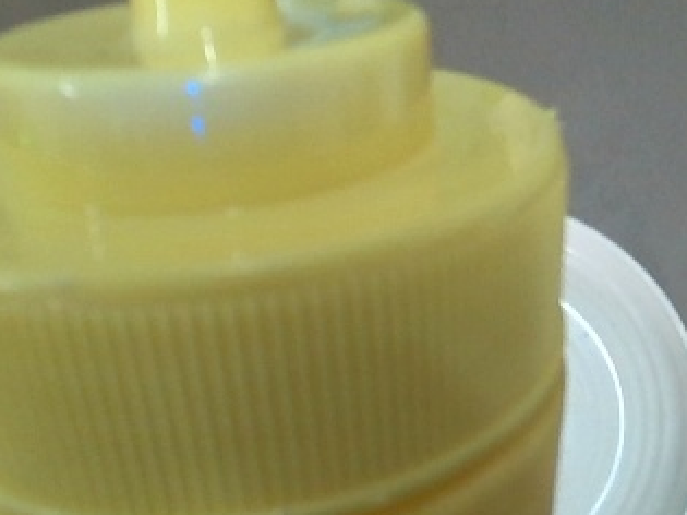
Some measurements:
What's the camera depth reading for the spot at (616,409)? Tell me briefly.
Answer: Its depth is about 35.4 cm.
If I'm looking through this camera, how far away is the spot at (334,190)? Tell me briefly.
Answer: 10.3 cm, roughly.
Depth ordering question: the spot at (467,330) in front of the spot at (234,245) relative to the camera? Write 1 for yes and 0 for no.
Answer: 0
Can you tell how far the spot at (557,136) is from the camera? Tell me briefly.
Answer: Looks like 36.5 cm.
